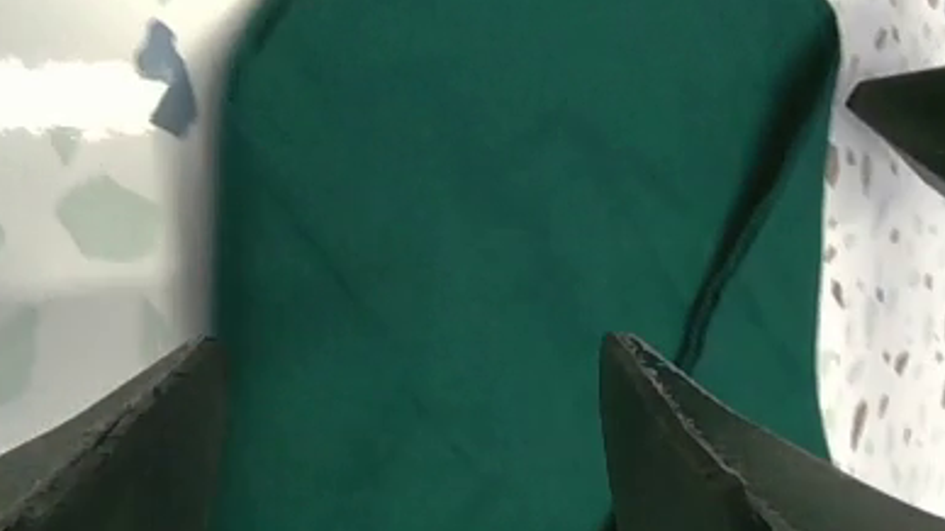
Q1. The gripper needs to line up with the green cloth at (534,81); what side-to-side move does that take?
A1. 0.027 metres to the right

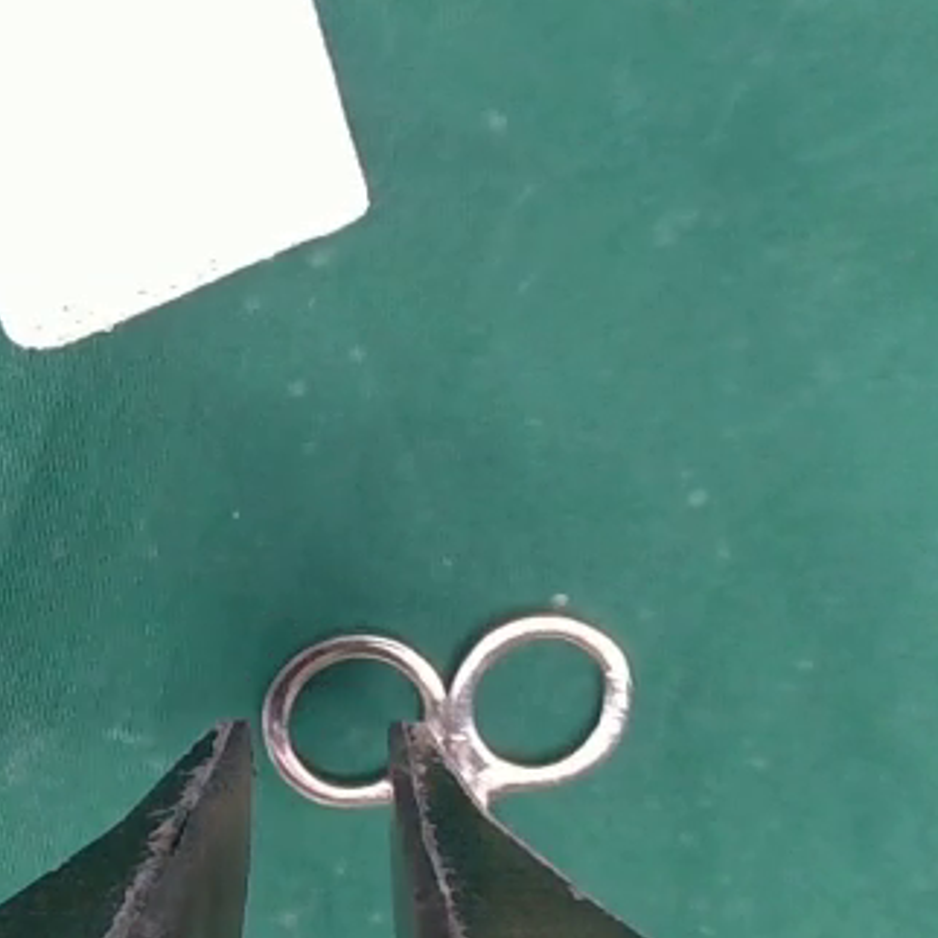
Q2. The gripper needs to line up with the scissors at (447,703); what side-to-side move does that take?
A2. 0.017 metres to the right

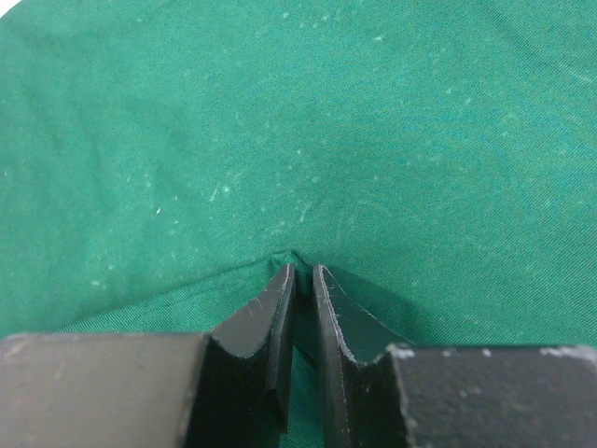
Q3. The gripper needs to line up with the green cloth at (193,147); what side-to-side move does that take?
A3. 0.050 metres to the left

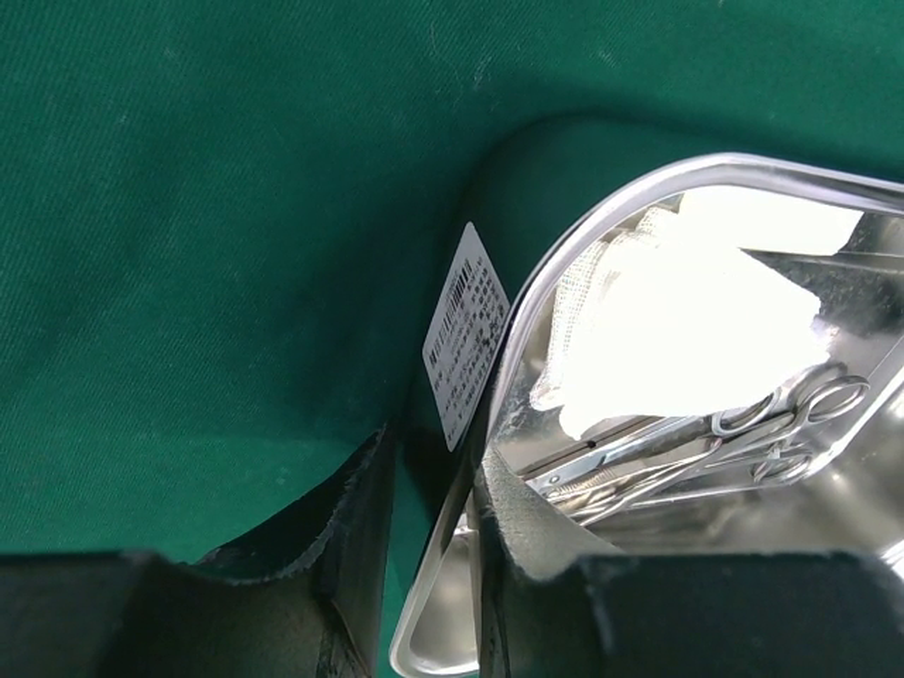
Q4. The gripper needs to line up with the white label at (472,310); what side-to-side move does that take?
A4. 0.010 metres to the right

